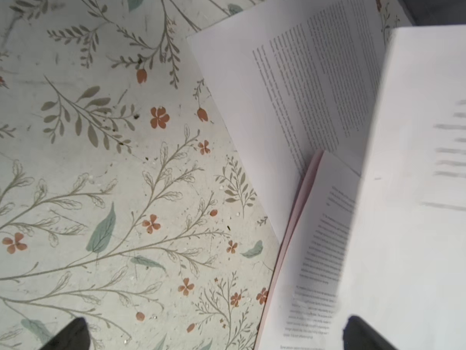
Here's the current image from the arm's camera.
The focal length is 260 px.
In the gripper's forward direction, the gap from the tips to the sheet located at (290, 59) measures 24.0 centimetres.
The side offset from the fingertips to the sheet located at (290, 59) works out to 8.4 centimetres to the right.
On the wrist cam picture, the sheet located at (290, 59) is away from where the fingers aim, vertically, by 7.4 centimetres up.
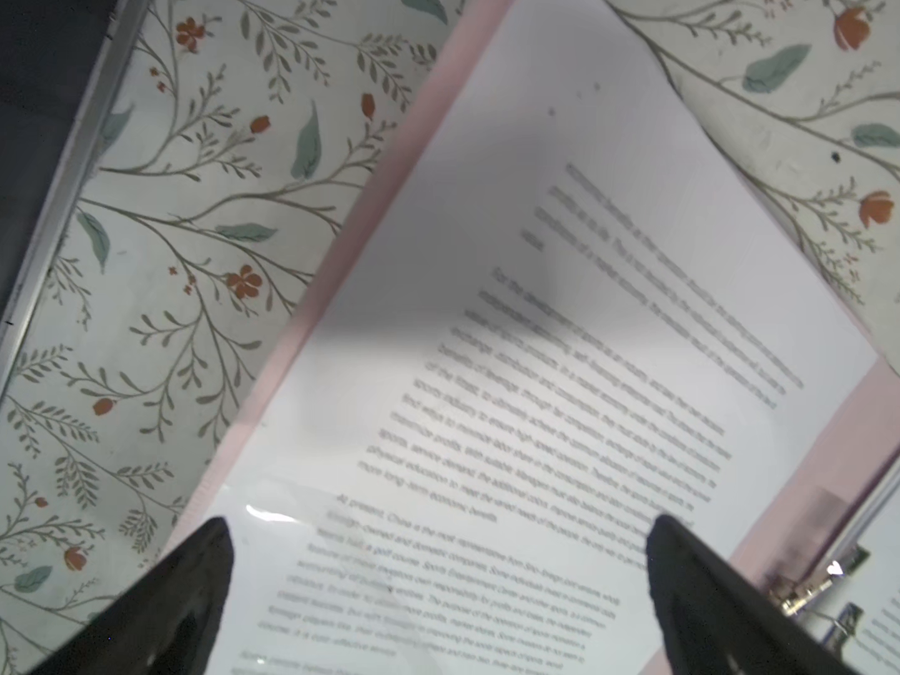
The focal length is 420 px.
In the gripper's forward direction, the gap from the tips to the pale pink folder located at (875, 421) measures 8.8 centimetres.
The side offset from the fingertips to the pale pink folder located at (875, 421) works out to 20.7 centimetres to the right.
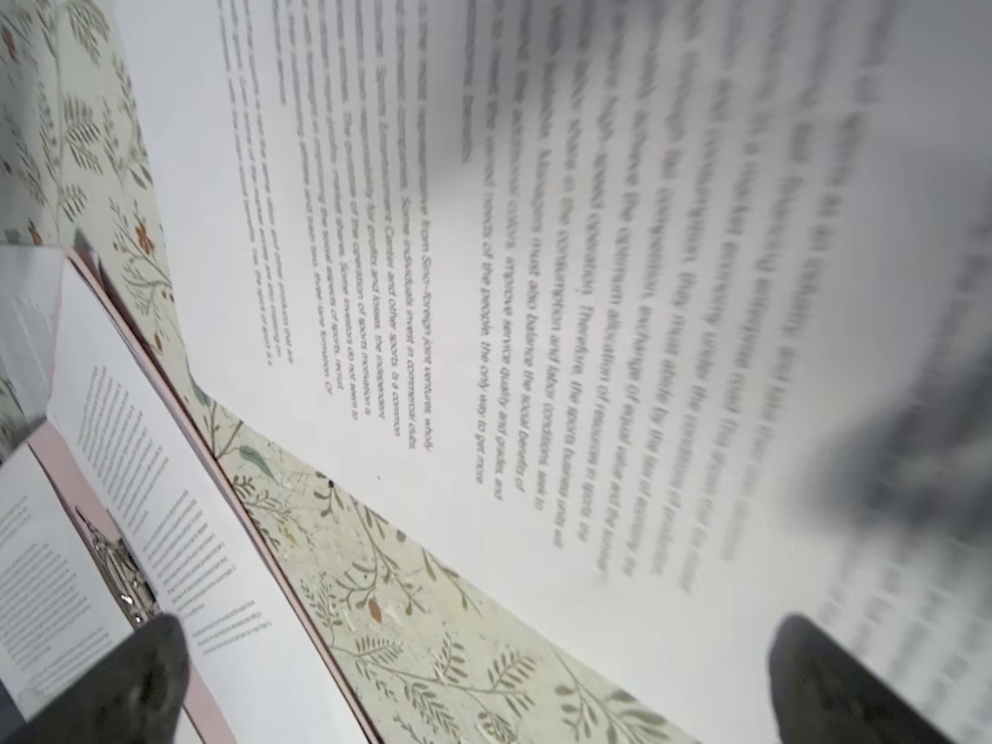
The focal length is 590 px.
In the gripper's forward direction, the gap from the tips to the sheet located at (768, 167) measures 3.2 centimetres.
The side offset from the fingertips to the sheet located at (768, 167) works out to 4.7 centimetres to the right.
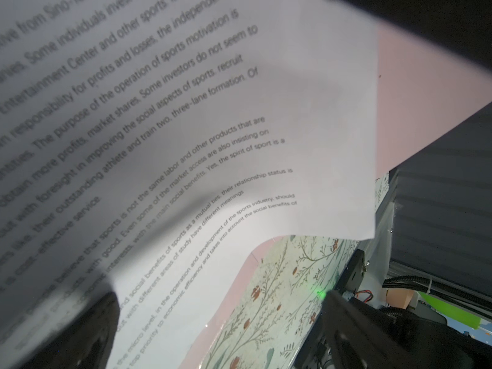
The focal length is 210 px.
In the gripper's forward direction, the gap from the tips to the sheet located at (140, 136) measures 2.7 centimetres.
The side offset from the fingertips to the sheet located at (140, 136) works out to 3.3 centimetres to the left.
